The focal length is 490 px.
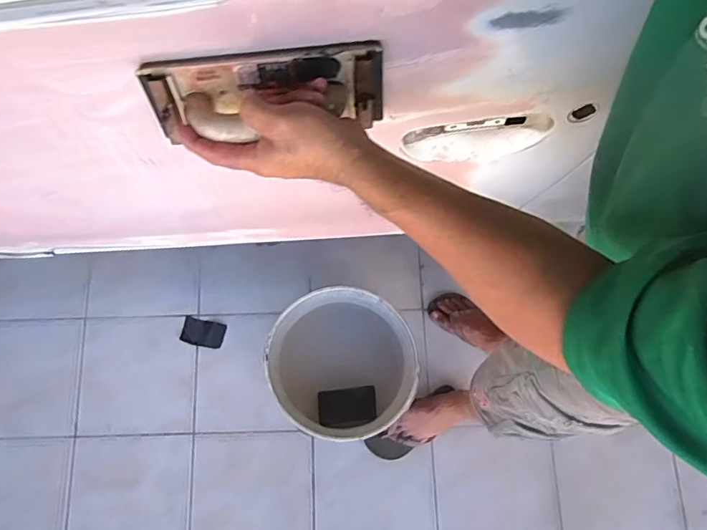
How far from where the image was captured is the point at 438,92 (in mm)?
498

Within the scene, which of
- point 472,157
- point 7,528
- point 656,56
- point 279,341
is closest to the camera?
point 656,56

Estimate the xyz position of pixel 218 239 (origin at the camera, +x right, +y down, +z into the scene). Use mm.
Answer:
(-266, -50, 954)

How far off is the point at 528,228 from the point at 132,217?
67.0 cm

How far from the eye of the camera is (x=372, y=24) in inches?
17.26

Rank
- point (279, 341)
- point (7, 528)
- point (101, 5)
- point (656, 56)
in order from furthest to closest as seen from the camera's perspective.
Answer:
point (7, 528) → point (279, 341) → point (101, 5) → point (656, 56)

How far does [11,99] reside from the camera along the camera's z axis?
0.48 metres

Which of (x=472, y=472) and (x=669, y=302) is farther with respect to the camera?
(x=472, y=472)

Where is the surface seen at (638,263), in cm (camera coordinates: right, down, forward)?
(16.2, -0.1, 28.6)

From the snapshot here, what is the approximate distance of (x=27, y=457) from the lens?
4.019ft

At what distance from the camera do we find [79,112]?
49.6cm

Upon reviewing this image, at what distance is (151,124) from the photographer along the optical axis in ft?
1.71

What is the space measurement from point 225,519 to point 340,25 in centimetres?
117.5

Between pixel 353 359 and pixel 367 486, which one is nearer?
pixel 353 359

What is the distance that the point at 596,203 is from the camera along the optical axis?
44.6cm

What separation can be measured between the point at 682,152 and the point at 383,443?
108.3cm

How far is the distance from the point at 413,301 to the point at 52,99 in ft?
3.40

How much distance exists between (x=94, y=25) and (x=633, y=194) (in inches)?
18.27

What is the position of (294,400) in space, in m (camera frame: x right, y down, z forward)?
(-0.129, 0.293, 1.055)

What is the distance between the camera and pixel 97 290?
4.303ft

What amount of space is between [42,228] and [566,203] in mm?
900

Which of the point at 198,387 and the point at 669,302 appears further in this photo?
the point at 198,387

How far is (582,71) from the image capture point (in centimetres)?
48.5
